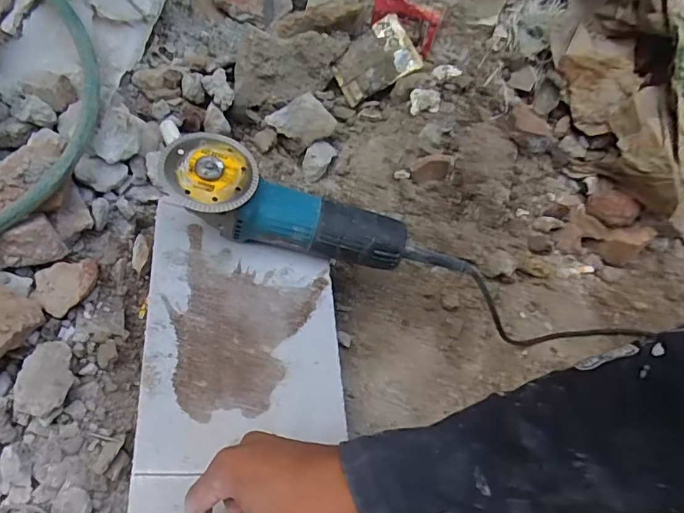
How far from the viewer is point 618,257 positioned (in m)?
0.765

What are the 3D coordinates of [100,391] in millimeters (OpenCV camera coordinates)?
(-244, 137, 477)

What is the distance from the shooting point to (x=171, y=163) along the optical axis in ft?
1.576

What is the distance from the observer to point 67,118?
1.750ft

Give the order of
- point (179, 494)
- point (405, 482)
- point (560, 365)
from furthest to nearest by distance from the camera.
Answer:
point (560, 365) → point (179, 494) → point (405, 482)

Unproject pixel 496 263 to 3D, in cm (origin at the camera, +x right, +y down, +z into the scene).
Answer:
(20.0, 0.9, 69.5)

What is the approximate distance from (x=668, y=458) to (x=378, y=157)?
0.490m

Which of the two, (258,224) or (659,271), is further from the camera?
(659,271)

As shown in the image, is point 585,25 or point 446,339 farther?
point 585,25

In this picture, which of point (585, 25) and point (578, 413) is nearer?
point (578, 413)

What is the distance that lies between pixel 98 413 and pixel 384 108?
551 millimetres

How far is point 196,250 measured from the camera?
0.538 m

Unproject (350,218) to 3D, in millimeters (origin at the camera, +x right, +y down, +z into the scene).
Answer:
(7, -41, 540)

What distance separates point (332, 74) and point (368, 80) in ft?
0.176

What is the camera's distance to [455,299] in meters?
0.685

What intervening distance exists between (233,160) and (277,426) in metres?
0.268

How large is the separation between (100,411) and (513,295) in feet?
1.749

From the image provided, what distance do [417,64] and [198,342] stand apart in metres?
0.474

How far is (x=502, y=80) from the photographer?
0.738m

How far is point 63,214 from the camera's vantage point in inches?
20.03

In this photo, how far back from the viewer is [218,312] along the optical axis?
1.673 ft

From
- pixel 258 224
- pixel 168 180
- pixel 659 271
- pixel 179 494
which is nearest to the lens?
pixel 179 494

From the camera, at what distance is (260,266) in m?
0.550
